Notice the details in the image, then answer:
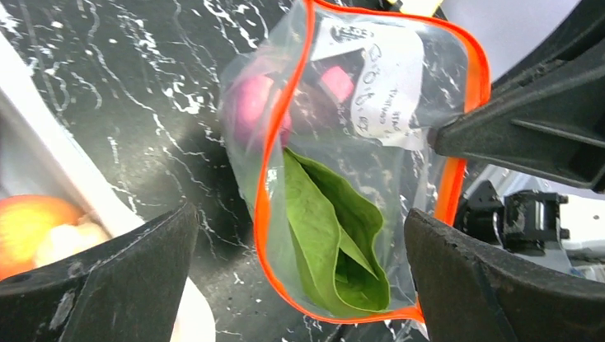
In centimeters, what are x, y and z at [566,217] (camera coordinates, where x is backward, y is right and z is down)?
(-45.2, 33.9, 6.0)

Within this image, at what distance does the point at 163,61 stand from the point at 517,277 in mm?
395

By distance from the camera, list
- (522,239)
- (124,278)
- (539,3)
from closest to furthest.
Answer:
(124,278) → (522,239) → (539,3)

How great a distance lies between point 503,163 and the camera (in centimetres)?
17.8

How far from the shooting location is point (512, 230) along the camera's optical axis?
487 millimetres

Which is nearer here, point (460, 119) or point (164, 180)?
point (460, 119)

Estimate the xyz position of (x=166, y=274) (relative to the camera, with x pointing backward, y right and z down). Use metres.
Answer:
(-0.119, -0.045, 0.035)

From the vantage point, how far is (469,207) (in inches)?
23.11

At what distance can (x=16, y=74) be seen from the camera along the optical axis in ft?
0.647

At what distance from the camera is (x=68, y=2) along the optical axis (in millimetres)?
348

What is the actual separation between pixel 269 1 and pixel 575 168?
16.22 inches

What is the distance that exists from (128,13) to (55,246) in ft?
0.867

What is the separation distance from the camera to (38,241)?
0.244 metres

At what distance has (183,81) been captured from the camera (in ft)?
1.292

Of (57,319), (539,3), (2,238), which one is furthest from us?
(539,3)

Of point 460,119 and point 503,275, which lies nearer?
point 503,275

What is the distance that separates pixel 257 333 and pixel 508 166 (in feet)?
1.034

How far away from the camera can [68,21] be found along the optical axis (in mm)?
346

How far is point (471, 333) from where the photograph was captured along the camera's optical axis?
0.290ft

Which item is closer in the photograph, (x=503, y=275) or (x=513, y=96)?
(x=503, y=275)

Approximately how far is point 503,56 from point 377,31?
0.647 meters

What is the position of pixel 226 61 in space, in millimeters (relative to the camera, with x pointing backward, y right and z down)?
(-424, -91, -131)

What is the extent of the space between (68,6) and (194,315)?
1.074ft
